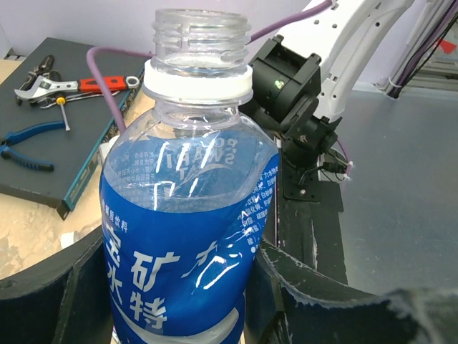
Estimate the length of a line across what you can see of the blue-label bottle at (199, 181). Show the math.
True span ≈ 5.4 cm
Endpoints: (102, 169), (272, 190)
Apparent span = √((272 - 102)² + (190 - 169)²) = 171 px
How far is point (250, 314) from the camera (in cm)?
10.9
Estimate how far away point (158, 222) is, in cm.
8.0
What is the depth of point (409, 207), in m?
0.587
